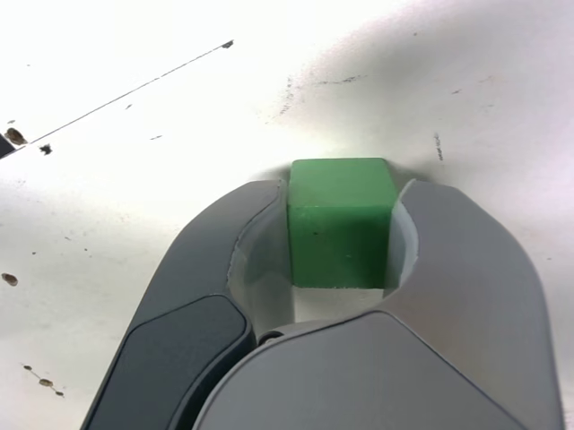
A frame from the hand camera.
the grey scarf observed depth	No grey scarf visible
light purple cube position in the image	Light purple cube not visible
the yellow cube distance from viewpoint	Not in this picture
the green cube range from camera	117 millimeters
